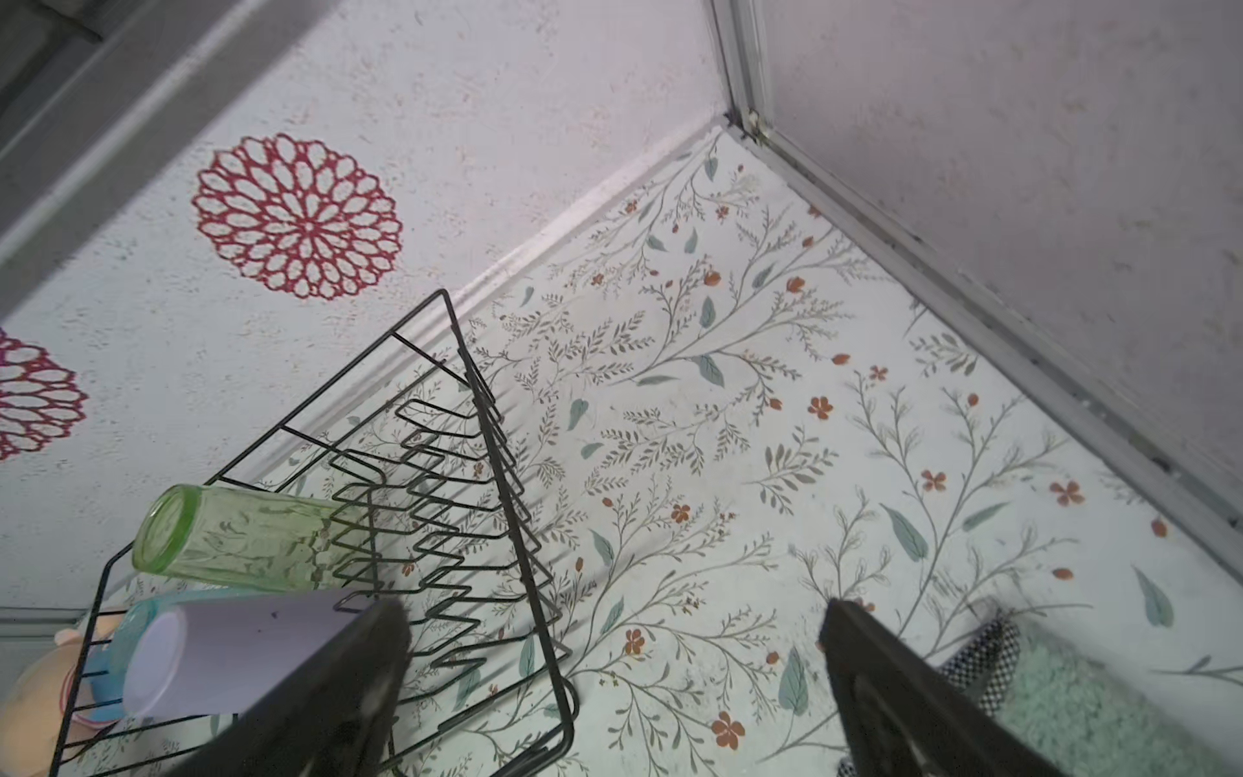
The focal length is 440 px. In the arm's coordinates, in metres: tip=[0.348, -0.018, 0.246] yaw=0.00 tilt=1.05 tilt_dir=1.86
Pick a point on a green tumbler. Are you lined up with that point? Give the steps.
Green tumbler: at (217, 535)
Spot straight below the gripper: (773, 633)
Error right in the image ~ -0.374 m
Error up in the image ~ 0.064 m
Image right, in the arm's axes = (cos(yaw), sin(yaw)) = (cos(0.00), sin(0.00)) = (1.000, 0.000)
Image up, in the arm's axes = (-sin(yaw), cos(yaw)) = (0.000, 1.000)
Move = error right * image right + error up * image up = -0.374 * (1.000, 0.000) + 0.064 * (0.000, 1.000) = (-0.374, 0.064) m
Target = tip + move = (0.348, -0.018) + (-0.374, 0.064) = (-0.026, 0.046) m
Length of the move = sqrt((-0.374)**2 + 0.064**2) = 0.379 m
Lined up (within 0.02 m)? 0.379 >= 0.02, so no
